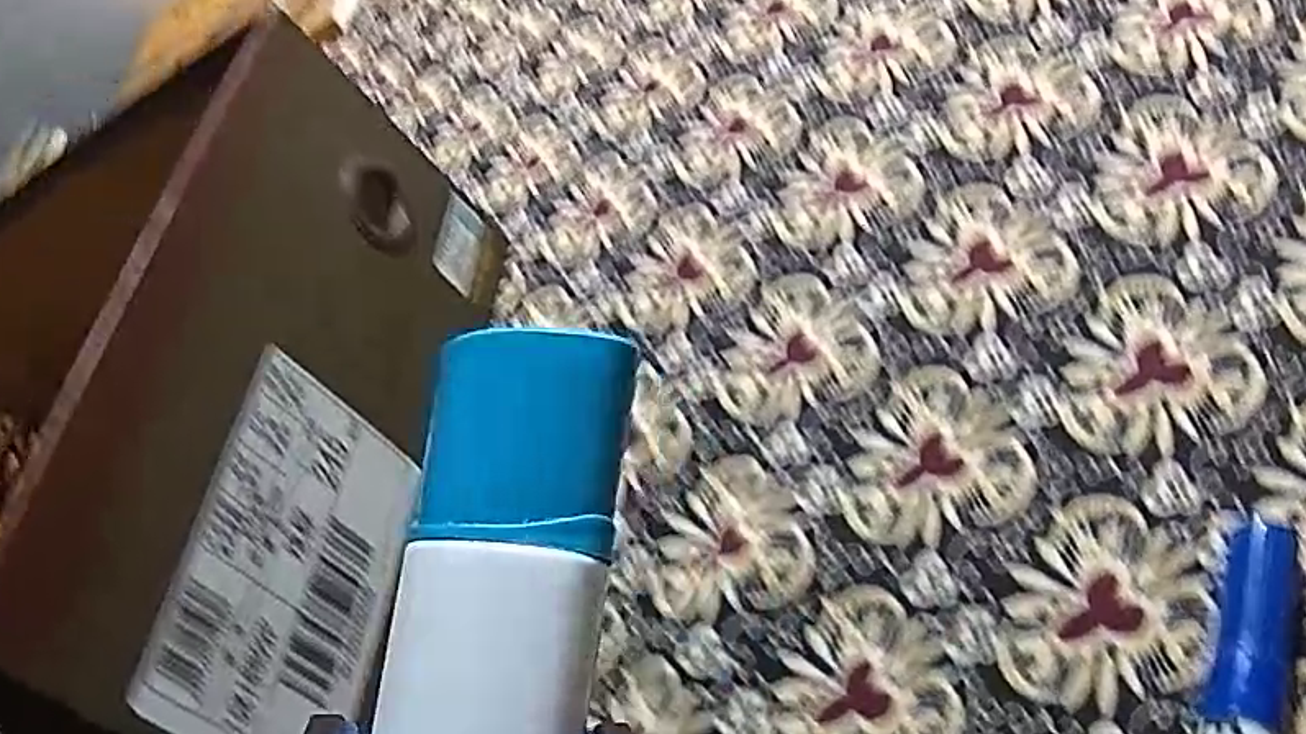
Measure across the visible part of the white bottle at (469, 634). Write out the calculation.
Physical size ≈ 2.3 cm
Edges: (392, 621), (596, 656)
Apparent size = √((596 − 392)² + (656 − 621)²) = 207 px
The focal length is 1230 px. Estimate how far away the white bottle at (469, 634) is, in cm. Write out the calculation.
Distance from the camera = focal length × physical size ÷ apparent size = 1230 × 2.3 ÷ 207 = 13.7 cm
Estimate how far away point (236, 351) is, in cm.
28.0
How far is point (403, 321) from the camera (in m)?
0.32
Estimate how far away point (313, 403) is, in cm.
29.5
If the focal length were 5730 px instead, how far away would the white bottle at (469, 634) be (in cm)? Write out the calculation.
Distance from the camera = focal length × physical size ÷ apparent size = 5730 × 2.3 ÷ 207 = 63.7 cm
